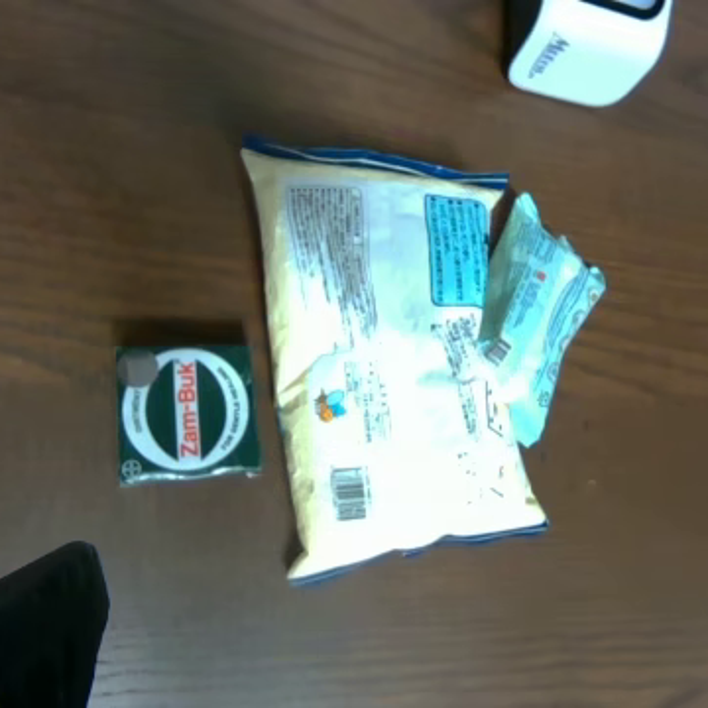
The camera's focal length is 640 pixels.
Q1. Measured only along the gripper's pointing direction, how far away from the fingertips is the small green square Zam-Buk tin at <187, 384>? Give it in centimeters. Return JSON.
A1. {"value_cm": 18.7}

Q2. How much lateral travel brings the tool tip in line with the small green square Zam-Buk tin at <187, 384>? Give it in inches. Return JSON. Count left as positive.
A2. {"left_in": 3.9}

